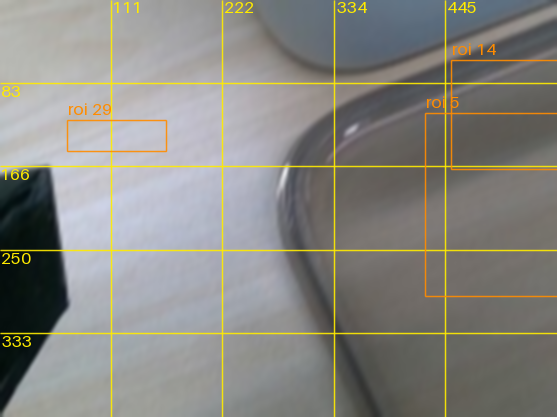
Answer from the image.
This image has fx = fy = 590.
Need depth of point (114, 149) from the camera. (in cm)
around 18.1 cm
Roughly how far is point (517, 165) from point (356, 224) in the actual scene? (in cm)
around 5.1 cm
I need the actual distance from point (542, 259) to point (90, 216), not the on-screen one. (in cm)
around 12.9 cm
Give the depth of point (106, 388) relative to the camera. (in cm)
around 15.6 cm
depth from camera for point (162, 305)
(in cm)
around 16.2 cm
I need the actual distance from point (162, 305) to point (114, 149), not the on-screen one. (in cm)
around 5.2 cm
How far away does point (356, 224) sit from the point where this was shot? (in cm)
around 16.5 cm
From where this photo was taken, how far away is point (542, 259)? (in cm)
around 15.7 cm
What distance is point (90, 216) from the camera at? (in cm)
around 17.3 cm
